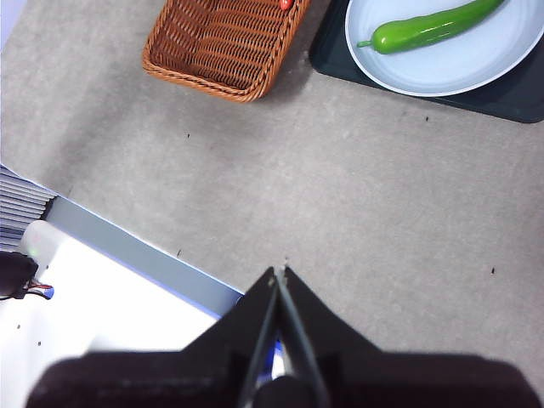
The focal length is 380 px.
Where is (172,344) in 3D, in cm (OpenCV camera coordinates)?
(-13.2, 17.6, 47.8)

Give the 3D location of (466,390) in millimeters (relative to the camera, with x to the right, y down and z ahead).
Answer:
(26, 26, 53)

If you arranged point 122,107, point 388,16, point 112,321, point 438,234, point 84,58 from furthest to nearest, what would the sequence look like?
point 84,58 > point 122,107 > point 112,321 > point 388,16 > point 438,234

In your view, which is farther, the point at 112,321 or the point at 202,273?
the point at 112,321

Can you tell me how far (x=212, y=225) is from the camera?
47.2 cm

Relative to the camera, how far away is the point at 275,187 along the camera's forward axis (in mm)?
454

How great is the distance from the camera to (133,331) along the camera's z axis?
49.8 cm

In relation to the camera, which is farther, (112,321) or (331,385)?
(112,321)

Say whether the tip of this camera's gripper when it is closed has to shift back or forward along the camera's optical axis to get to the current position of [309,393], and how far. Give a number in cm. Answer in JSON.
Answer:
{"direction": "back", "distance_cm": 5.2}

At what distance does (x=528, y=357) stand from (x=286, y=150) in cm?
31.3

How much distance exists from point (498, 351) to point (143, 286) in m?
0.41

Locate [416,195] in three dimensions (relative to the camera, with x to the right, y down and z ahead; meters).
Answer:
(0.142, -0.007, 0.394)

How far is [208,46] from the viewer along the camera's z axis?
52.8cm

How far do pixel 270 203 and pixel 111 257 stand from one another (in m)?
0.25

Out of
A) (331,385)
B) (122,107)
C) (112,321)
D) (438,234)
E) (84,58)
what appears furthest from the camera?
(84,58)

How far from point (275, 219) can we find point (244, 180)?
2.61 inches

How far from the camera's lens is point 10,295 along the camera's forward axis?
22.00 inches

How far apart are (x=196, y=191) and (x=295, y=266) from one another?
165 millimetres

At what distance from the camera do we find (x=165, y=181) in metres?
0.51

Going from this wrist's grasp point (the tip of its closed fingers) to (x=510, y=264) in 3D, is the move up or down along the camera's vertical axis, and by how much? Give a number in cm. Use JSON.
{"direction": "down", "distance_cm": 2.7}

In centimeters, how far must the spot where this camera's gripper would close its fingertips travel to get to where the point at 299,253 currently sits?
30.3

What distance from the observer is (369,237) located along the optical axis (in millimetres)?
401

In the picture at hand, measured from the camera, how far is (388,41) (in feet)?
1.34

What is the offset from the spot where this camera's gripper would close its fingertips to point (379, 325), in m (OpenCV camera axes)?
(0.098, 0.092, 0.256)

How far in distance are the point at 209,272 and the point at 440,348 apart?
0.851 ft

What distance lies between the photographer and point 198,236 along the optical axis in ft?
1.56

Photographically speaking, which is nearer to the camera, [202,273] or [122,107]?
[202,273]
